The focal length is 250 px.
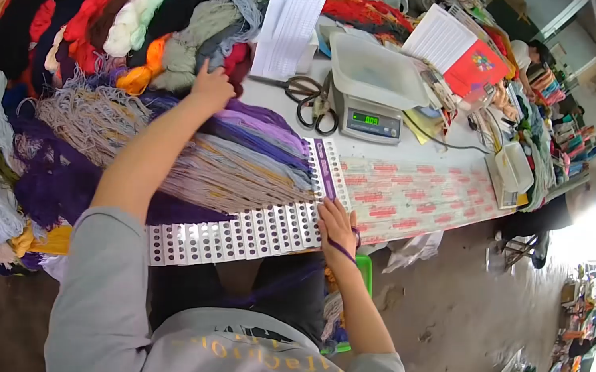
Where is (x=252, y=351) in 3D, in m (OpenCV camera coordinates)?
(-0.059, 0.220, 0.267)

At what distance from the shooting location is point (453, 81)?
0.791 metres

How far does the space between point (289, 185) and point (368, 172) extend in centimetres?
22.1

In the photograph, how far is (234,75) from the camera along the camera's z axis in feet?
1.762

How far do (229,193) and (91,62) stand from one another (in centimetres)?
42.3

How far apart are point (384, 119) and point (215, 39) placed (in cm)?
46.7

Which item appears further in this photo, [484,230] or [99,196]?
[484,230]

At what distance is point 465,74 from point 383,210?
734mm

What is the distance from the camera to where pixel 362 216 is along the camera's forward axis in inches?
21.72

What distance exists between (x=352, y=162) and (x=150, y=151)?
44.8 cm

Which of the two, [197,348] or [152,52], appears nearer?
[197,348]

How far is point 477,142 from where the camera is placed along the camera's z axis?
2.834 feet

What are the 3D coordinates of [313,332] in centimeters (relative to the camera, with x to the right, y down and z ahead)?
(3.9, 34.3, 49.9)

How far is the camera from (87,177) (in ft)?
1.047

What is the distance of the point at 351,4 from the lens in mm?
828

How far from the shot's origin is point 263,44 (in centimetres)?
52.6

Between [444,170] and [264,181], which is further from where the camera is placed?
[444,170]

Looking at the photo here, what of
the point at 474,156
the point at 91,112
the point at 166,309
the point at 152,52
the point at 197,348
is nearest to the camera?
the point at 197,348

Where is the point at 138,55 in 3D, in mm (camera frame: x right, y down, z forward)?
(-327, -275, 374)

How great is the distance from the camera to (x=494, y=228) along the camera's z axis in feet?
5.948

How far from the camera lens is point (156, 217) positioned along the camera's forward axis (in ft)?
1.339

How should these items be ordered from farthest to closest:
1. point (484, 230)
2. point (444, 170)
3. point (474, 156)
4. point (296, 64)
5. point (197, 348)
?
point (484, 230), point (474, 156), point (444, 170), point (296, 64), point (197, 348)

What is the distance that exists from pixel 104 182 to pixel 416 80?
782mm
